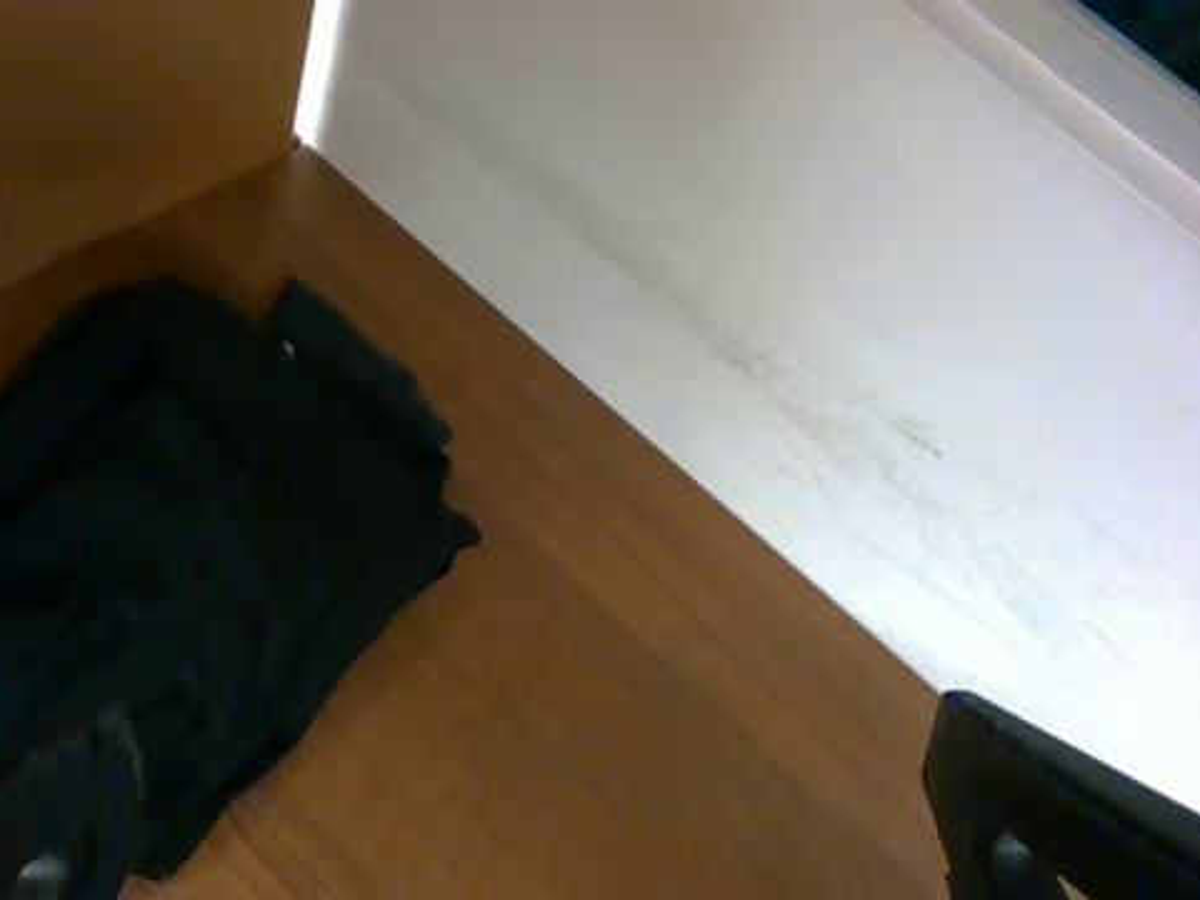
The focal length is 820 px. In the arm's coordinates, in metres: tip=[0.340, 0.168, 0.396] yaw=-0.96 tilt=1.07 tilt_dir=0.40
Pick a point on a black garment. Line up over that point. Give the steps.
Black garment: pixel (163, 538)
Going straight down, the gripper lands: below the image
Gap right in the image ≈ -0.080 m
Gap up in the image ≈ 0.166 m
Image right, in the arm's axes = (cos(yaw), sin(yaw)) = (cos(-0.96), sin(-0.96)) = (0.574, -0.819)
Image up, in the arm's axes = (-sin(yaw), cos(yaw)) = (0.819, 0.574)
Move = gap right × image right + gap up × image up = -0.080 × (0.574, -0.819) + 0.166 × (0.819, 0.574) = (0.090, 0.161) m
Target = tip + move = (0.340, 0.168) + (0.090, 0.161) = (0.430, 0.329) m
Distance to move = √(0.090² + 0.161²) = 0.184 m
Lined up to begin with (within 0.02 m)? 0.184 ≥ 0.02, so no
